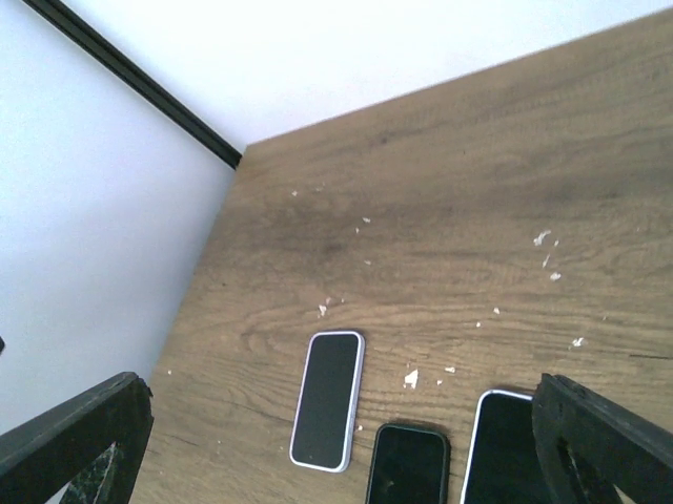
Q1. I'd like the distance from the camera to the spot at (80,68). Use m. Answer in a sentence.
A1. The spot at (80,68) lies at roughly 0.714 m from the camera.

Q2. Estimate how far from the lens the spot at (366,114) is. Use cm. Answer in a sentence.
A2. Measured from the camera, the spot at (366,114) is 70.2 cm away.

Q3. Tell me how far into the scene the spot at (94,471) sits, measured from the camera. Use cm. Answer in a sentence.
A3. From the viewpoint of this photo, the spot at (94,471) is 8.1 cm away.

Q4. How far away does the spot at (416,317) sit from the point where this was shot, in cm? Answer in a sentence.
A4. In camera coordinates, the spot at (416,317) has a depth of 46.2 cm.

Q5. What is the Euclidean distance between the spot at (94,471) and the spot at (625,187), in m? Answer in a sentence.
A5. The vector from the spot at (94,471) to the spot at (625,187) has a length of 0.468 m.

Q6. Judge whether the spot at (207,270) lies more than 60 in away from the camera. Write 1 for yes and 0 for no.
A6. 0

